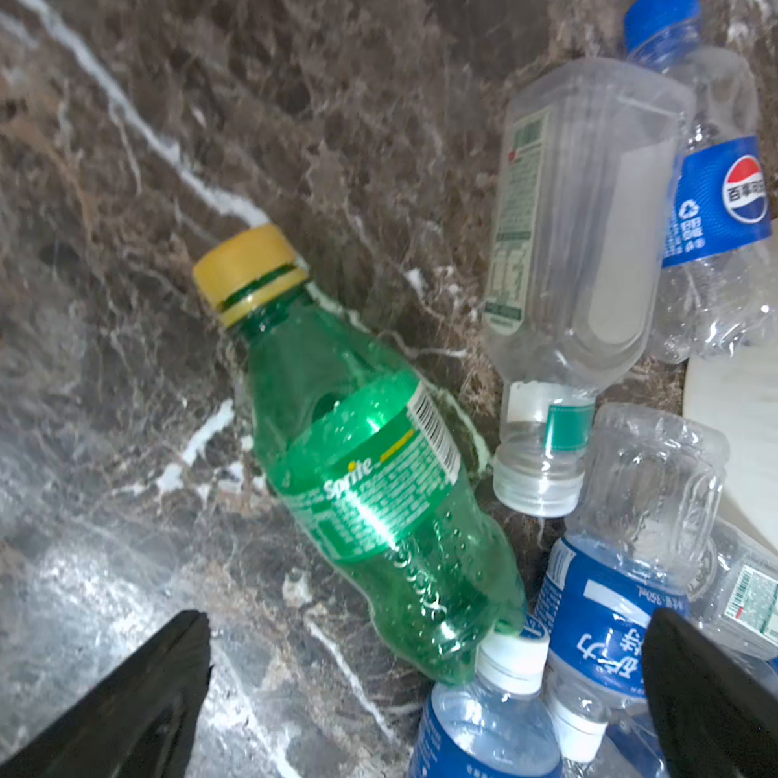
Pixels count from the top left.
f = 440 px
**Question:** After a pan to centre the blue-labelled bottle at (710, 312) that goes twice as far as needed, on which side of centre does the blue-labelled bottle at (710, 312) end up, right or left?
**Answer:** left

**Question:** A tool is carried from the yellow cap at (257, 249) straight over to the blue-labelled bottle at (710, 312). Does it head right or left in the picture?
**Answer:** right

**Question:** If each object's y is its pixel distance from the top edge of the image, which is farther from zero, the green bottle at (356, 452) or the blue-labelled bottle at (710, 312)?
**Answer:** the green bottle

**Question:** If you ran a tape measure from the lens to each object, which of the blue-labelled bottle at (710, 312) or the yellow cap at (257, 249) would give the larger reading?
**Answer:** the blue-labelled bottle

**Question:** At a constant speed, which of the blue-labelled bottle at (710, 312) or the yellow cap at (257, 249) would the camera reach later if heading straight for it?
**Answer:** the blue-labelled bottle

